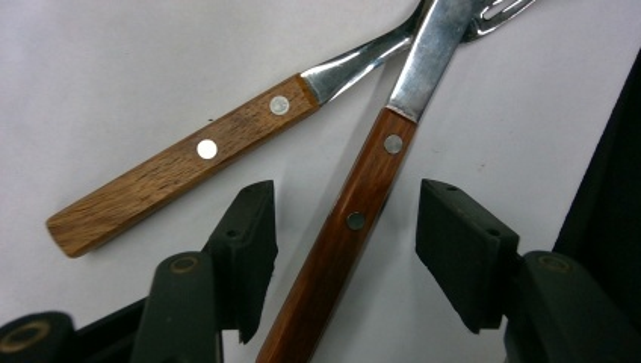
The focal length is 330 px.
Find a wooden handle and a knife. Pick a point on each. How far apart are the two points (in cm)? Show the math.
Wooden handle: pixel (89, 223), depth: about 10.6 cm
Knife: pixel (455, 15), depth: about 10.4 cm
Gap in the image plane: about 13.5 cm
Depth gap = 10.6 - 10.4 = 0.2 cm
Distance = sqrt(gap in the image plane^2 + depth gap^2) = sqrt(13.5^2 + 0.2^2) = 13.5 cm
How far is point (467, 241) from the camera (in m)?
0.07
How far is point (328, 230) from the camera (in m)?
0.11
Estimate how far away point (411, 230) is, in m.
0.11
